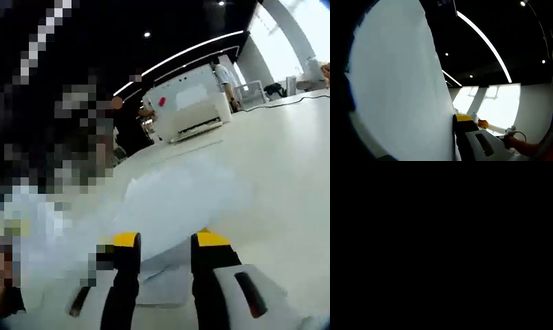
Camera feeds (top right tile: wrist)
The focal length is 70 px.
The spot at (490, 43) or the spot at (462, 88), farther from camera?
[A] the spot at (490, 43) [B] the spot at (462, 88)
[B] the spot at (462, 88)
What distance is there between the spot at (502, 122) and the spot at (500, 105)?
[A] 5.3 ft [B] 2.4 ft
[B] 2.4 ft
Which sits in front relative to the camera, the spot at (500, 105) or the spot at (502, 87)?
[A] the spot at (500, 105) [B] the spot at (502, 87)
[A] the spot at (500, 105)
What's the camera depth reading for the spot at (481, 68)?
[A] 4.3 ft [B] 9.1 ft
[B] 9.1 ft
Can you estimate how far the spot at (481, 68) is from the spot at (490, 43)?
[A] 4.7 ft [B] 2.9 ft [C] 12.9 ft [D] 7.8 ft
[A] 4.7 ft
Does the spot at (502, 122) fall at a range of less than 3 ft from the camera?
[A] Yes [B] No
[B] No
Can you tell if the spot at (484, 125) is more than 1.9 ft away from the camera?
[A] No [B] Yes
[B] Yes
